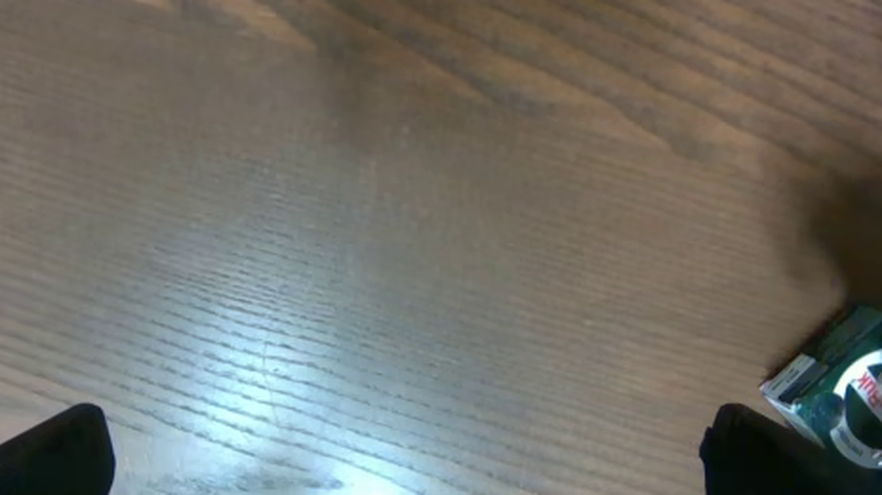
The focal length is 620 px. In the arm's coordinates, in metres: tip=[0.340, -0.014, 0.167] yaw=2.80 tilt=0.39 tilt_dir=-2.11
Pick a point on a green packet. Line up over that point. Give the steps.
Green packet: at (823, 391)
Going straight down, the gripper lands at: (366, 271)
Offset right in the image ≈ 0.192 m
Offset up in the image ≈ -0.048 m
Image right, in the arm's axes = (cos(yaw), sin(yaw)) = (cos(2.80), sin(2.80)) = (-0.942, 0.335)
Image up, in the arm's axes = (-sin(yaw), cos(yaw)) = (-0.335, -0.942)
Move = offset right × image right + offset up × image up = 0.192 × (-0.942, 0.335) + (-0.048) × (-0.335, -0.942) = (-0.165, 0.110) m
Target = tip + move = (0.340, -0.014) + (-0.165, 0.110) = (0.175, 0.096) m
Distance to move = √((-0.165)² + 0.110²) = 0.198 m
Already lined up (within 0.02 m)? 0.198 ≥ 0.02, so no
